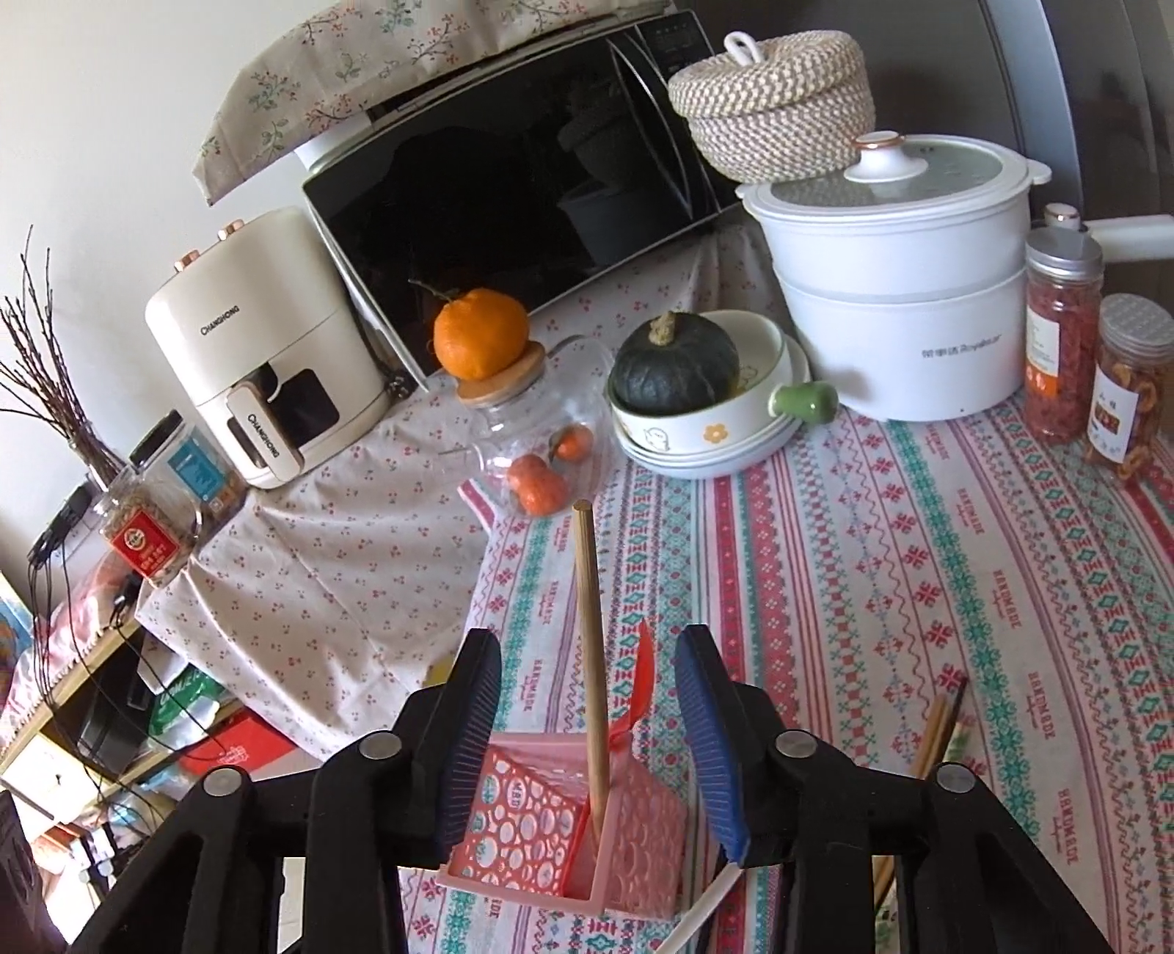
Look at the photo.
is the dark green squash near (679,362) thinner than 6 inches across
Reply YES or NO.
YES.

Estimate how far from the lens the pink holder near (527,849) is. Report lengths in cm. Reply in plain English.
Looking through the camera, the pink holder near (527,849) is about 23.0 centimetres away.

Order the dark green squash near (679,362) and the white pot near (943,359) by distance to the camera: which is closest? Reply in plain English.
Checking the dark green squash near (679,362) against the white pot near (943,359), the one with less depth is the white pot.

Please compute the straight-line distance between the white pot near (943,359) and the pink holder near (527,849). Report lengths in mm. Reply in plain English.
distance from the white pot near (943,359) to the pink holder near (527,849) is roughly 398 millimetres

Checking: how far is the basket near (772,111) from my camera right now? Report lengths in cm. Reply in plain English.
The range from the camera to the basket near (772,111) is 30.7 centimetres.

